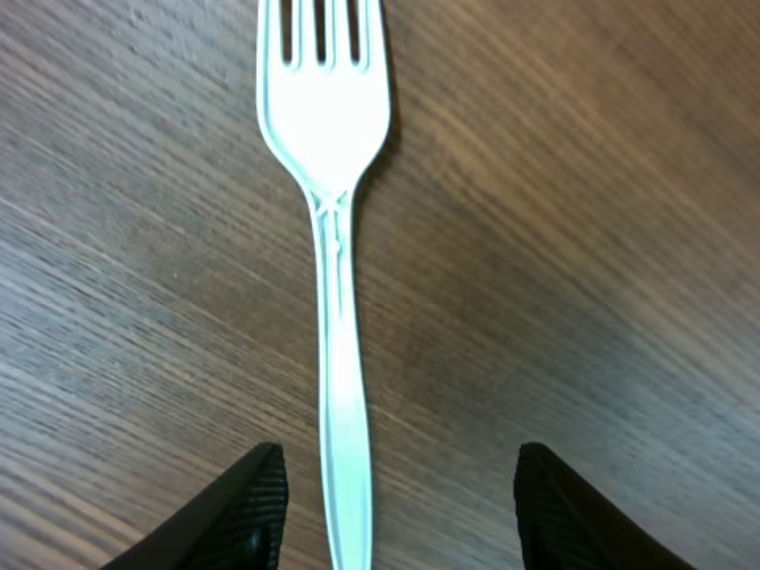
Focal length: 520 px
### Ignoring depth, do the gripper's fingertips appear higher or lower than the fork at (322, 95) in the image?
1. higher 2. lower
2. lower

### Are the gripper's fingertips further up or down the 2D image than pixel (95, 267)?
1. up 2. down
2. down

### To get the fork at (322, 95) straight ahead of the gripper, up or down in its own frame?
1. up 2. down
1. up

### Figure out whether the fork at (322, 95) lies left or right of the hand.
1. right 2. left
2. left

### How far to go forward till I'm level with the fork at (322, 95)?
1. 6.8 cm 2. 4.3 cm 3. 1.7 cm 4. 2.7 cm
2. 4.3 cm

